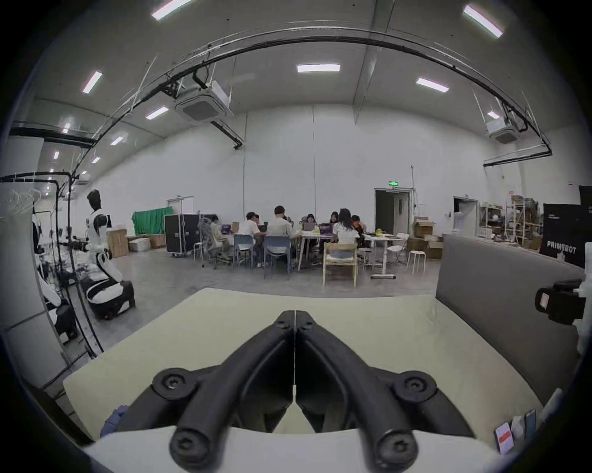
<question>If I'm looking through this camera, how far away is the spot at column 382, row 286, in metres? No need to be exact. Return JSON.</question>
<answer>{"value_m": 2.6}</answer>
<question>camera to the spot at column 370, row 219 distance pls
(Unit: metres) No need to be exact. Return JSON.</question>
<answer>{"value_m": 5.7}</answer>
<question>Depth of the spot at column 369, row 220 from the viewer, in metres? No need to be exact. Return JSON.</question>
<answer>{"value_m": 5.7}</answer>
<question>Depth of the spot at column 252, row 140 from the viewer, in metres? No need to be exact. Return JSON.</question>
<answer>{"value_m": 5.9}</answer>
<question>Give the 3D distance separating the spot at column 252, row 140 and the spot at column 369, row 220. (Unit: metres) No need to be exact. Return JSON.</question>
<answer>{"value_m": 5.3}</answer>
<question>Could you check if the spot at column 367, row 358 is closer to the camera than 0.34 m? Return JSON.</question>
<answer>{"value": false}</answer>
